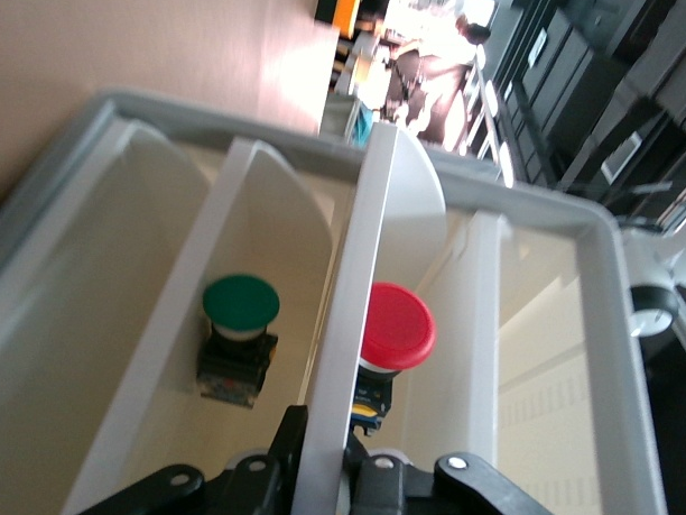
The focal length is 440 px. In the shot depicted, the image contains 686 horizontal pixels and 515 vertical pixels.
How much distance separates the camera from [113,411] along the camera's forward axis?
5.97 inches

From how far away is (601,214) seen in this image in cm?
24.2

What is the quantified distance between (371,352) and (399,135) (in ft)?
0.308

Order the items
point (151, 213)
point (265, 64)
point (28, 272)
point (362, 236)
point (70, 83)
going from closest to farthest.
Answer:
point (362, 236) < point (28, 272) < point (70, 83) < point (151, 213) < point (265, 64)

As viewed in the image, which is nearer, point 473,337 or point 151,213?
point 473,337

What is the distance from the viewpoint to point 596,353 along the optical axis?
212 mm

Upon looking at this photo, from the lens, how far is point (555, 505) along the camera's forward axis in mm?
225

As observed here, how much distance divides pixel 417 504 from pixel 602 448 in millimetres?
136

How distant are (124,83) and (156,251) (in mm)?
111

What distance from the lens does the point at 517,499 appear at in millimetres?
95

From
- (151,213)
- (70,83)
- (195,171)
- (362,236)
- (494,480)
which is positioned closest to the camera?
(494,480)

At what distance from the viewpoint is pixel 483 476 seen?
0.330 feet

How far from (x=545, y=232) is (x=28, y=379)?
0.925 feet

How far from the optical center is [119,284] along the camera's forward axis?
0.269m

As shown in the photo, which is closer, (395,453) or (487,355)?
(395,453)

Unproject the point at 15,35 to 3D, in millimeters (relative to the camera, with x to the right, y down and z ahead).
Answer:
(-130, -88, 173)

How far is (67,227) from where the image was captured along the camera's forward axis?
0.199 metres

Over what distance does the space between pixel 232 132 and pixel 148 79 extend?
96 millimetres

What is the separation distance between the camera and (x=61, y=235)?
0.196 m

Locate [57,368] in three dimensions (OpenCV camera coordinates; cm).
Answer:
(-15.0, 5.8, 22.5)

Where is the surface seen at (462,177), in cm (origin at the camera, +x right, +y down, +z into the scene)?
(6.5, -4.3, 23.5)

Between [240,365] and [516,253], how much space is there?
0.577 ft

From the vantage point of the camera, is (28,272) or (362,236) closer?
(362,236)
